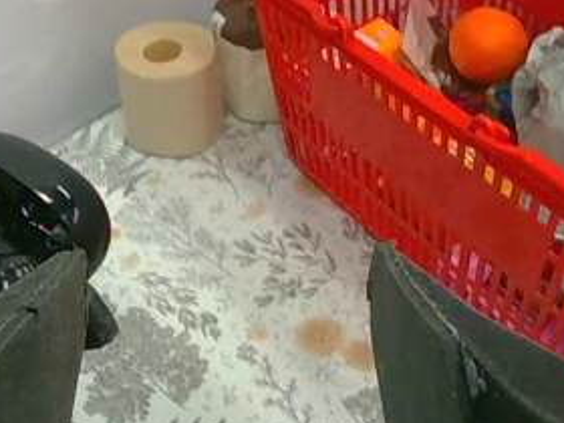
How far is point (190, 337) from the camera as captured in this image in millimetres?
688

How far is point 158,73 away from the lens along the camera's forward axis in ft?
2.53

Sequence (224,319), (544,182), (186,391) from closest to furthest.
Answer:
(544,182) < (186,391) < (224,319)

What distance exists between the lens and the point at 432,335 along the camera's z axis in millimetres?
105

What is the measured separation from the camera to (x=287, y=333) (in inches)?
27.14

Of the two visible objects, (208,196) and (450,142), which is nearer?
(450,142)

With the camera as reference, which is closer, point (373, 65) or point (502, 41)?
point (373, 65)

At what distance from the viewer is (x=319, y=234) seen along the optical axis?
2.505 feet

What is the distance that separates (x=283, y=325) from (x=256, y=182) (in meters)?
0.18

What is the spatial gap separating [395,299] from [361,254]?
0.62m

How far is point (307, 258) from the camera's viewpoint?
2.442ft

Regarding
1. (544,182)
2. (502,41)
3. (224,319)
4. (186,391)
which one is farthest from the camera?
(502,41)

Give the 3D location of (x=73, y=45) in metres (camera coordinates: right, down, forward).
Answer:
(-0.235, -0.187, 0.871)

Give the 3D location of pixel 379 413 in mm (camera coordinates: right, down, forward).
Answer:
(76, 158, 636)

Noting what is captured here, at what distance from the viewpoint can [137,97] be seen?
2.614ft

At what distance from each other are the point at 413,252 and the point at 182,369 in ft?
0.73

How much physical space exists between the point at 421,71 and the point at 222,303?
30.7cm

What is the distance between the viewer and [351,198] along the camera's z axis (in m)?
0.75

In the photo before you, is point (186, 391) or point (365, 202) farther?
point (365, 202)

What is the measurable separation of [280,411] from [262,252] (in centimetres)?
16.4

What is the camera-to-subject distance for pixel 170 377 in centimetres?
66.2

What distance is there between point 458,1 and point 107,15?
0.39 metres

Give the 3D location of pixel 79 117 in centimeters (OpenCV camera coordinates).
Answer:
(-24.4, -11.3, 93.5)
